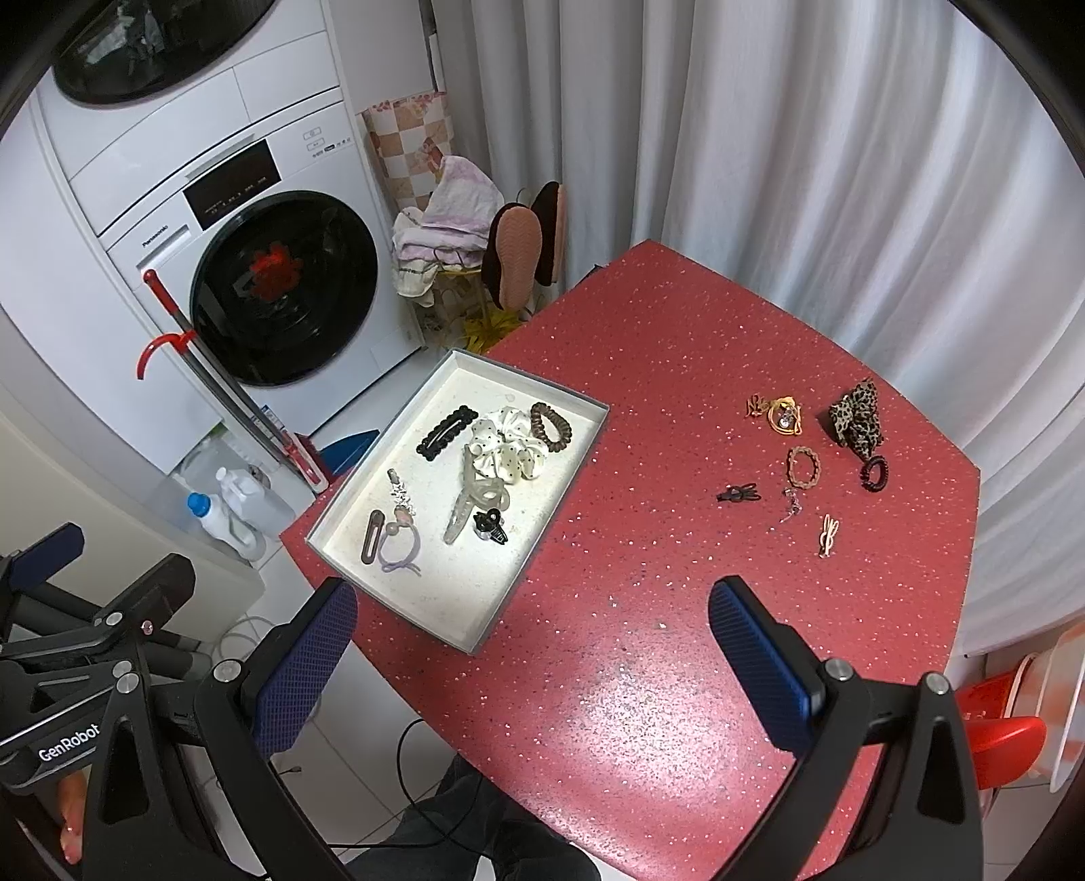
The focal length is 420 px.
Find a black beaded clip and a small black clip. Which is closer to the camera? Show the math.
Black beaded clip: at (461, 417), depth ~ 48.4 cm
Small black clip: at (736, 493), depth ~ 42.6 cm
Comparison: 42.6 < 48.4
Closer to the camera: small black clip
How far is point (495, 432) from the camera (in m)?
0.436
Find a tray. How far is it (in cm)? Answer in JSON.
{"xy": [461, 591], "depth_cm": 39.0}
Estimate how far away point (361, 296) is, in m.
0.974
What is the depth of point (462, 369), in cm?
52.7
